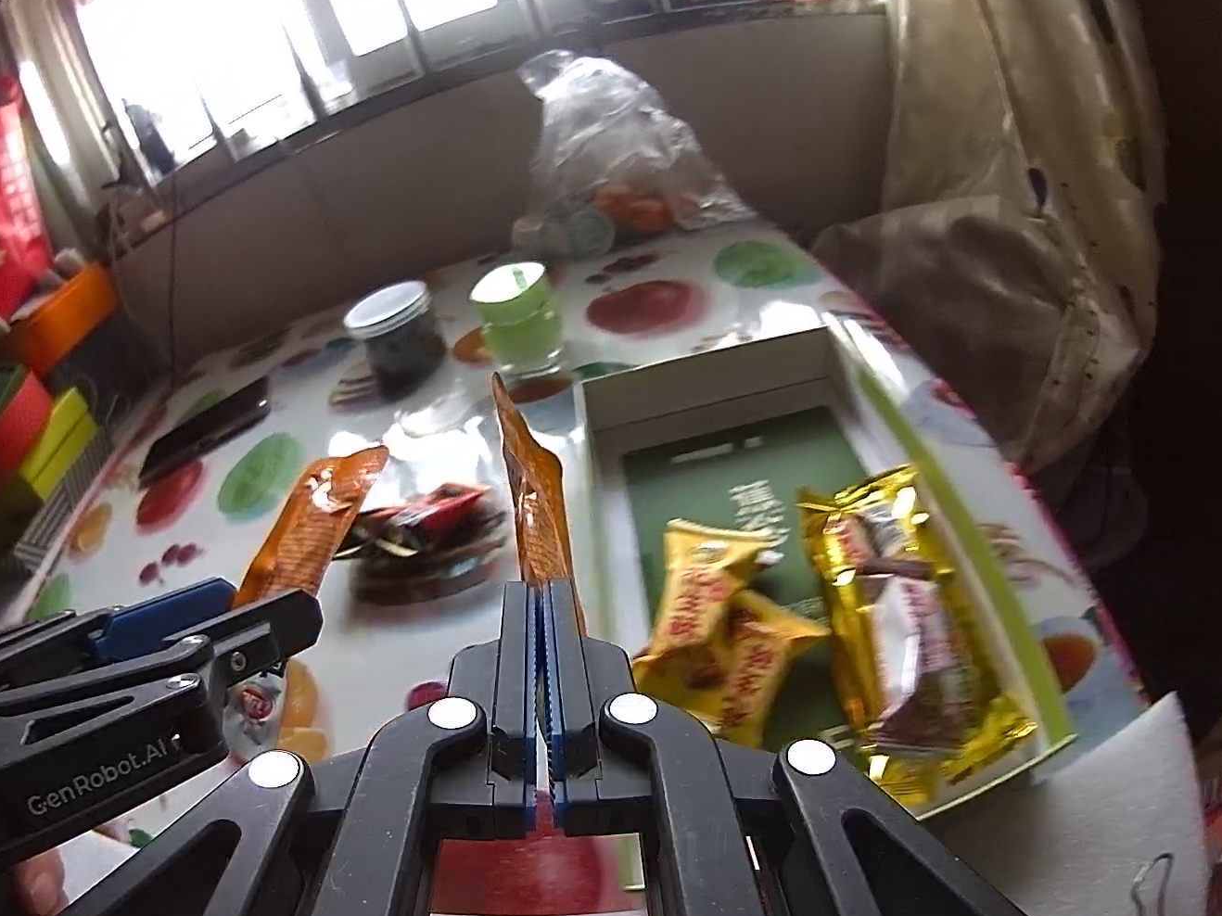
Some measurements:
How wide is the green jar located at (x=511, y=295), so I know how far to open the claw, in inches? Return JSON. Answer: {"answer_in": 2.2}
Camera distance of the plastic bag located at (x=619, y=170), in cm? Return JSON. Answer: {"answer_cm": 46.6}
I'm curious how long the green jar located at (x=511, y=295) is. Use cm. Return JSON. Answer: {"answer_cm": 8.2}
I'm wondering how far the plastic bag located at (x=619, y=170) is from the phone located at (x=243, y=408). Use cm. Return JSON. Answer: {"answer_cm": 41.4}
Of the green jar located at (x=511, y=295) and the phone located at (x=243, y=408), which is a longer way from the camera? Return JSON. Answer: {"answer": "phone"}
